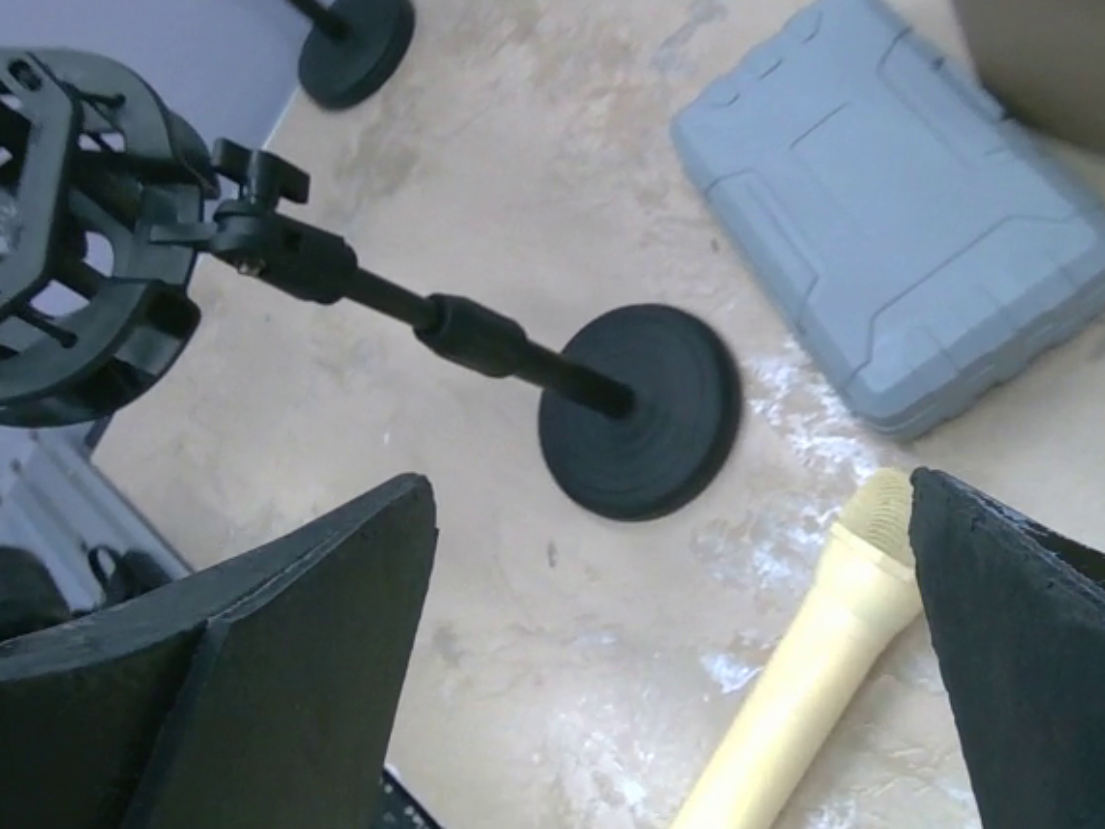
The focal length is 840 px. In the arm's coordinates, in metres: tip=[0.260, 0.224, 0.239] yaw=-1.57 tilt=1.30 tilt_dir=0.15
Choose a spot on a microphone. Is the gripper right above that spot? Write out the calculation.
Microphone: pixel (860, 607)
Where the gripper would land: (936, 677)
Gap right in the picture ≈ -0.016 m
Gap up in the picture ≈ 0.021 m
Picture right, in the arm's axes = (cos(yaw), sin(yaw)) = (cos(-1.57), sin(-1.57)) = (0.001, -1.000)
Picture up, in the arm's axes = (-sin(yaw), cos(yaw)) = (1.000, 0.001)
Move = gap right × picture right + gap up × picture up = -0.016 × (0.001, -1.000) + 0.021 × (1.000, 0.001) = (0.021, 0.016) m
Target = tip + move = (0.260, 0.224) + (0.021, 0.016) = (0.281, 0.240) m
Distance to move = √(0.021² + 0.016²) = 0.026 m
Lined up (within 0.02 m)? 0.026 ≥ 0.02, so no
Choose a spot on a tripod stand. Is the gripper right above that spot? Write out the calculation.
Tripod stand: pixel (82, 163)
Where the gripper would land: (936, 677)
Gap right in the picture ≈ -0.147 m
Gap up in the picture ≈ 0.107 m
Picture right, in the arm's axes = (cos(yaw), sin(yaw)) = (cos(-1.57), sin(-1.57)) = (0.001, -1.000)
Picture up, in the arm's axes = (-sin(yaw), cos(yaw)) = (1.000, 0.001)
Move = gap right × picture right + gap up × picture up = -0.147 × (0.001, -1.000) + 0.107 × (1.000, 0.001) = (0.107, 0.147) m
Target = tip + move = (0.260, 0.224) + (0.107, 0.147) = (0.367, 0.371) m
Distance to move = √(0.107² + 0.147²) = 0.182 m
Lined up (within 0.02 m)? 0.182 ≥ 0.02, so no
